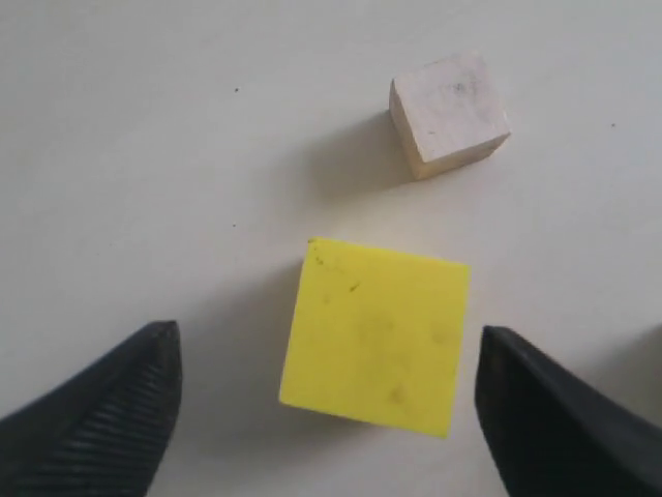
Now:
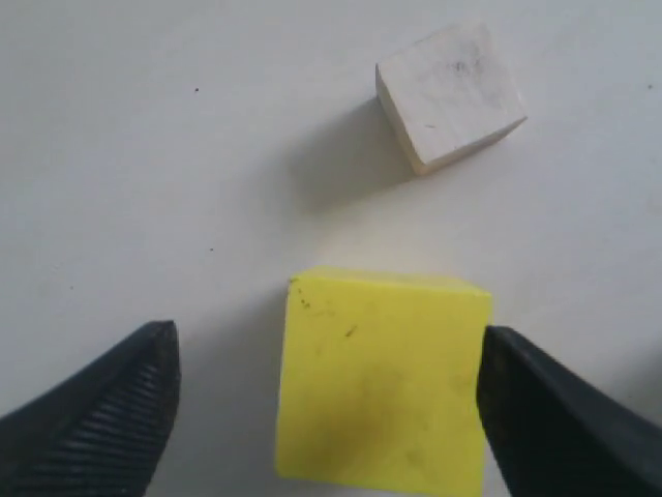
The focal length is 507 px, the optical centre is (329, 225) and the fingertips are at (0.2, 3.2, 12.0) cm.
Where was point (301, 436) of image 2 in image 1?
[305, 369]
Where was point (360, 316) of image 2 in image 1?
[363, 275]
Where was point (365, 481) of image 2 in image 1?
[355, 413]
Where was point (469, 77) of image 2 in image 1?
[466, 96]
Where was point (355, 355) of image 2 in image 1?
[356, 306]
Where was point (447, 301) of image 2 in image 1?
[434, 269]
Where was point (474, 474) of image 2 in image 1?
[445, 412]
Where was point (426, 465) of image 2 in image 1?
[407, 402]
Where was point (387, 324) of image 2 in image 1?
[385, 283]
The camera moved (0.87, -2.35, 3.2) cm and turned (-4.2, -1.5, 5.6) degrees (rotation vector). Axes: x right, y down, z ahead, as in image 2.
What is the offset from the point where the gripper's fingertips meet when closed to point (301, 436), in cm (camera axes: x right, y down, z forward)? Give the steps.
Match in image 1: (305, 369)
Lens distortion: small
With the camera's turn undone = (305, 369) rotated by (4.2, 1.5, -5.6) degrees = (331, 331)
Disparity in y = 331 - 436 = -105 px
Pixels from centre = 331 - 225 = 106 px
Depth = (focal length × move down - pixels from centre × move ahead) / disparity = (507 × (-2.35) - 106 × 3.2) / (-105) = (-1191.45 - 339.2) / (-105) = -1530.65 / (-105) = 14.6 cm
Right of the camera = (x - centre x) × depth / focal length = (301 - 329) × 14.6 / 507 = -0.8 cm
Down from the camera = (y - centre y) × depth / focal length = (436 - 225) × 14.6 / 507 = 6.1 cm
Offset = (right, down, depth) - fingertips = (-0.8, 6.1, 14.6) - (0.2, 3.2, 12.0) = (-1.0, 2.9, 2.6) cm
Between the fingers? no
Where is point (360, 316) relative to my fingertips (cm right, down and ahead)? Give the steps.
Match in image 1: (363, 275)
Lens distortion: small
With the camera's turn undone = (363, 275) rotated by (4.2, 1.5, -5.6) degrees = (379, 234)
Disparity in y = 234 - 316 = -82 px
Pixels from centre = 234 - 225 = 9 px
Depth = (focal length × move down - pixels from centre × move ahead) / disparity = (507 × (-2.35) - 9 × 3.2) / (-82) = (-1191.45 - 28.8) / (-82) = -1220.25 / (-82) = 14.9 cm
Right of the camera = (x - centre x) × depth / focal length = (360 - 329) × 14.9 / 507 = 0.9 cm
Down from the camera = (y - centre y) × depth / focal length = (316 - 225) × 14.9 / 507 = 2.7 cm
Offset = (right, down, depth) - fingertips = (0.9, 2.7, 14.9) - (0.2, 3.2, 12.0) = (0.7, -0.5, 2.9) cm
Between the fingers? no
